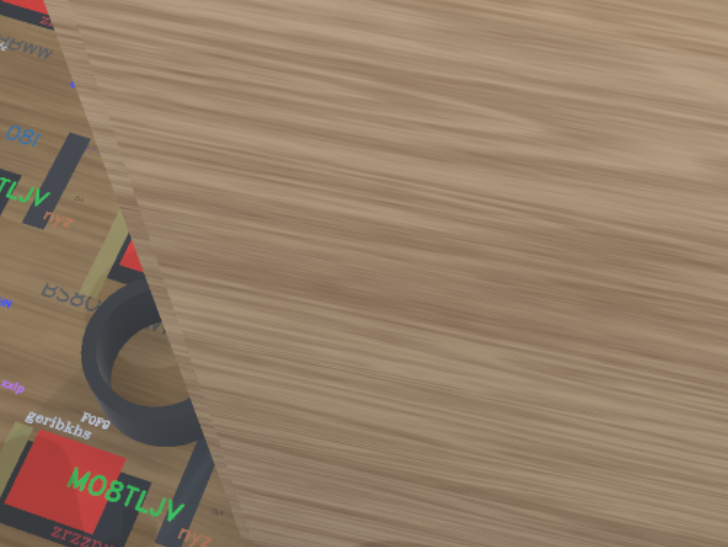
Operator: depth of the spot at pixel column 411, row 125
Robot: Approximately 29.7 centimetres.
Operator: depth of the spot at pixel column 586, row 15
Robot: Approximately 25.4 centimetres.
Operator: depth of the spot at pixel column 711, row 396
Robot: Approximately 39.9 centimetres.
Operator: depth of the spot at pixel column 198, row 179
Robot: Approximately 34.6 centimetres.
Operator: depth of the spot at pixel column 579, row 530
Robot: Approximately 56.5 centimetres.
